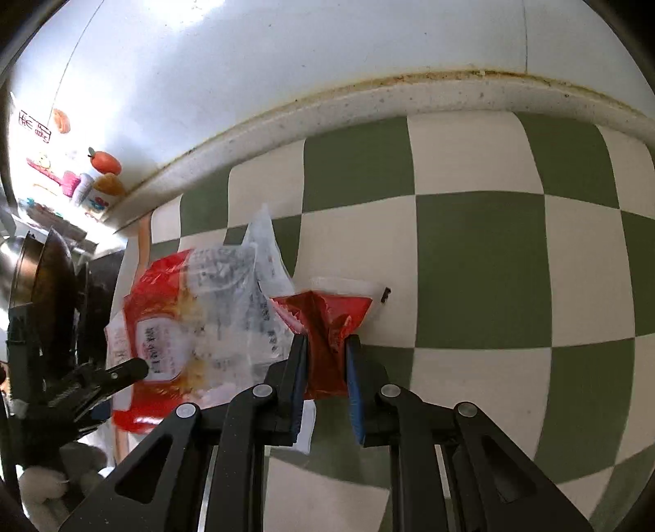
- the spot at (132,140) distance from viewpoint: 19 centimetres.
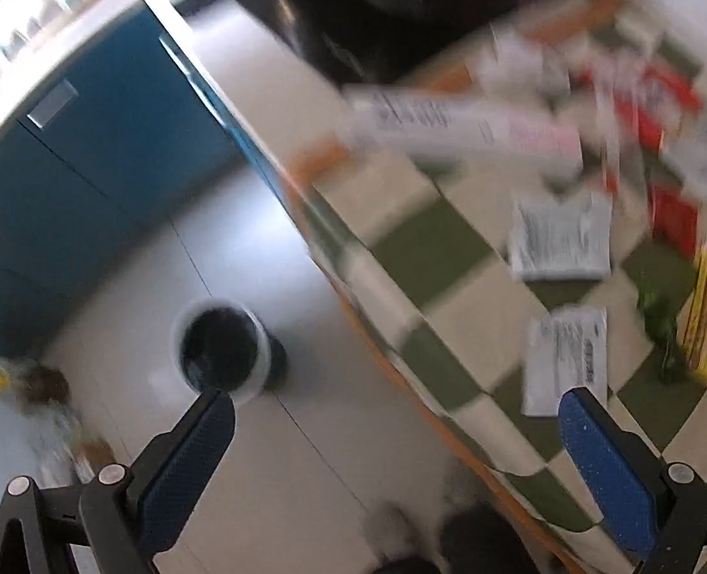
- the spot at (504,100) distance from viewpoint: 34 centimetres.
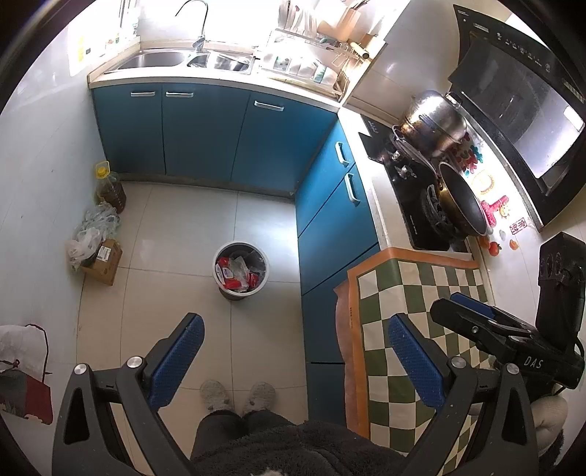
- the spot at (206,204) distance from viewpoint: 131 centimetres.
